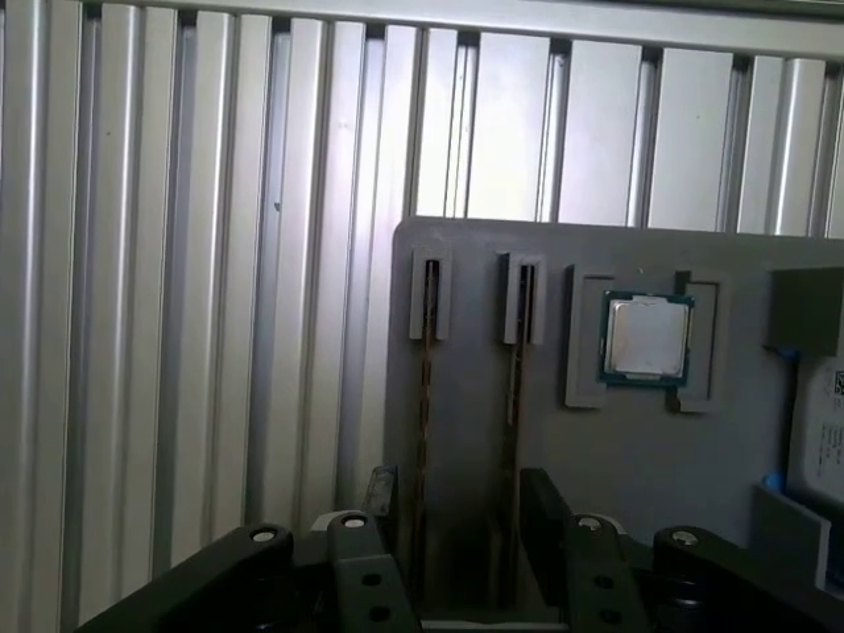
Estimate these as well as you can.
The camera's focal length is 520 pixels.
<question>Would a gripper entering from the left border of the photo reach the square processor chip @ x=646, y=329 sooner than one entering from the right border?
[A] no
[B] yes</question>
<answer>[A]</answer>
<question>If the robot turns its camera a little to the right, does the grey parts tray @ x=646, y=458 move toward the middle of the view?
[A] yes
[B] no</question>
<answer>[A]</answer>
